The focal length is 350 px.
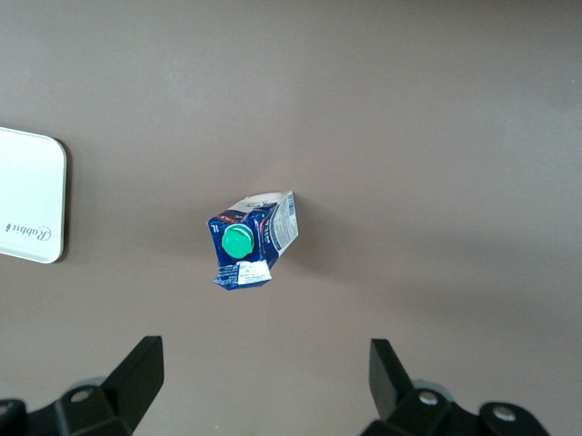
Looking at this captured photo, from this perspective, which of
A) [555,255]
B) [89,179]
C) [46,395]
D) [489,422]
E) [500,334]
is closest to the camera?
[489,422]

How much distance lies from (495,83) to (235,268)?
0.422m

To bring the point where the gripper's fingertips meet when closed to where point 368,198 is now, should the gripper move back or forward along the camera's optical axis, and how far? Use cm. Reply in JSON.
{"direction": "forward", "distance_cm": 36.2}

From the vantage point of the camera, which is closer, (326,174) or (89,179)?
(326,174)

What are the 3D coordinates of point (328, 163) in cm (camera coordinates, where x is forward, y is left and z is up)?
(52.3, -5.3, 8.4)

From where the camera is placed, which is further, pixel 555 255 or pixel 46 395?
pixel 46 395

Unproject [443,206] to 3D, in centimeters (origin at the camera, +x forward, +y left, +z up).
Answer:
(51.3, -21.9, 1.9)

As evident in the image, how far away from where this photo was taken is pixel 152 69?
1.740ft

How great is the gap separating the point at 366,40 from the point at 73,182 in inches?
20.32

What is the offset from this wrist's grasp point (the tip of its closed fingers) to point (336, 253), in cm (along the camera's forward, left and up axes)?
(38.5, -7.9, 0.6)

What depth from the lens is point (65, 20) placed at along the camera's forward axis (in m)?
0.534

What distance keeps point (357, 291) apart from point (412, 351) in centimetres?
13.5

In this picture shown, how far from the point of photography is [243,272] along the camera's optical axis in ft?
1.193

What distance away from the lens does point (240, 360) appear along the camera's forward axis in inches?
23.99

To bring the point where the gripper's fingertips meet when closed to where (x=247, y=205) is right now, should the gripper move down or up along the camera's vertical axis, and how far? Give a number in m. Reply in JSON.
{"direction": "up", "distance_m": 0.078}

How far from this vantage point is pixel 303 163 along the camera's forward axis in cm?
52.9

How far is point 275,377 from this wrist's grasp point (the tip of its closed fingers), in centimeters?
49.3

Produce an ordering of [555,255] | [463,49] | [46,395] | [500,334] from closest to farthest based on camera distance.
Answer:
[463,49] < [555,255] < [500,334] < [46,395]

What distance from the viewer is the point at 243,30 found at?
0.502 m

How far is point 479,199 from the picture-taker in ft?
1.655

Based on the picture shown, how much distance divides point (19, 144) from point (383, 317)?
26.01 inches

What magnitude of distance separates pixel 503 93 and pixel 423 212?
0.628ft

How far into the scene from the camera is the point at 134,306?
24.31 inches

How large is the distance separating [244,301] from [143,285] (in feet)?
0.591

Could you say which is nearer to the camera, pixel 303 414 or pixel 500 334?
pixel 500 334

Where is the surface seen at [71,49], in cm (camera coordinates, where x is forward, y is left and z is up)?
(54.1, 34.5, 26.4)

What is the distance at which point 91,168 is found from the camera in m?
0.576
